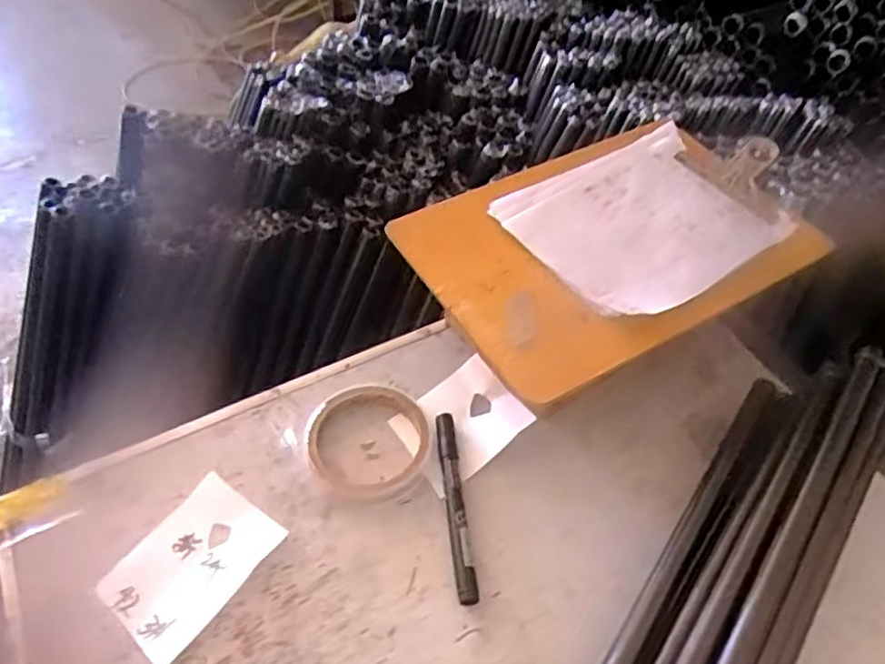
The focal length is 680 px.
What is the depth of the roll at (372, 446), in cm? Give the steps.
Edge pixels: (304, 440), (430, 440)
Real size across the view ≈ 9.4 cm
Apparent size = 430 − 304 = 126 px
Depth = focal length × real size ÷ apparent size = 680 × 9.4 ÷ 126 = 50.7 cm
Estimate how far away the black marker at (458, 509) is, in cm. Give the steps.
Edge pixels: (441, 413), (469, 605)
Real size across the view ≈ 13.8 cm
Apparent size = √((469 − 441)² + (605 − 413)²) = 194 px
Depth = focal length × real size ÷ apparent size = 680 × 13.8 ÷ 194 = 48.4 cm
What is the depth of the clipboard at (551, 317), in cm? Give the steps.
Edge pixels: (507, 388), (812, 224)
Real size across the view ≈ 25.8 cm
Apparent size = √((812 − 507)² + (388 − 224)²) = 346 px
Depth = focal length × real size ÷ apparent size = 680 × 25.8 ÷ 346 = 50.7 cm
